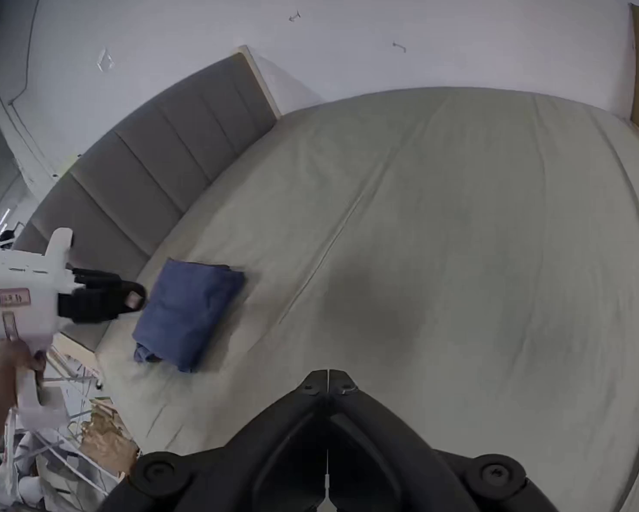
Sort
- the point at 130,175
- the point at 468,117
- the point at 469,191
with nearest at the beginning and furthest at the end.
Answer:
the point at 469,191 < the point at 468,117 < the point at 130,175

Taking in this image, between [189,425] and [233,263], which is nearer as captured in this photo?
[189,425]

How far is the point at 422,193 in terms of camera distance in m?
0.35

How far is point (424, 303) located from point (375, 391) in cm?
10.8

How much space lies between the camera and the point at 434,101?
22.90 inches

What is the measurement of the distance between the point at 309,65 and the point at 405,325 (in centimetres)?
100.3

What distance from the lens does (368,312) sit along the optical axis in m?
0.27

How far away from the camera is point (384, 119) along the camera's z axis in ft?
1.91

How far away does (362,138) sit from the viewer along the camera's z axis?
1.783ft

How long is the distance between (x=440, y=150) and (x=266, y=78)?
0.89 m

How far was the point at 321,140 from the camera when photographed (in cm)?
61.7

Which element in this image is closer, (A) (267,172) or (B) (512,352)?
(B) (512,352)

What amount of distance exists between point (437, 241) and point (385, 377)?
0.588 ft

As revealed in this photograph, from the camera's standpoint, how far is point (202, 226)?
57.0 centimetres

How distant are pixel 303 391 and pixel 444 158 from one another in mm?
449

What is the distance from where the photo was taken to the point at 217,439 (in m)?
0.23

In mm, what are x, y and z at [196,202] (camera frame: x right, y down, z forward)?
(-390, -172, 706)

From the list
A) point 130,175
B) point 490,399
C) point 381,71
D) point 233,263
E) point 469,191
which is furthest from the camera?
point 381,71

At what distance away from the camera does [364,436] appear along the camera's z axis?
0.06m

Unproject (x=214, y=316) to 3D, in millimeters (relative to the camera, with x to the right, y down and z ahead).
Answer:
(-155, 86, 331)

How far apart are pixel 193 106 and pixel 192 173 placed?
0.761 feet

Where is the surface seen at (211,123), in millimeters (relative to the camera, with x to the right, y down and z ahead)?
(-372, -455, 718)

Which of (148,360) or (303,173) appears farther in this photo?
(303,173)
